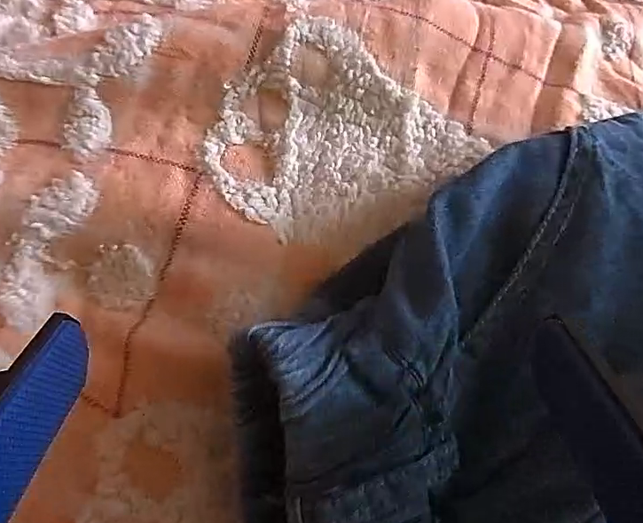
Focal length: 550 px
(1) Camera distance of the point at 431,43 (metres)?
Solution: That's 0.176 metres.
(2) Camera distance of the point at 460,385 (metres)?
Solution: That's 0.133 metres.
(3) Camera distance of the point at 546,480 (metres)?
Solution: That's 0.119 metres.
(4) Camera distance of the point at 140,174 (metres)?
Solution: That's 0.151 metres.
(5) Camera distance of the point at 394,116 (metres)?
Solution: That's 0.170 metres.
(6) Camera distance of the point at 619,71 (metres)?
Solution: That's 0.202 metres.
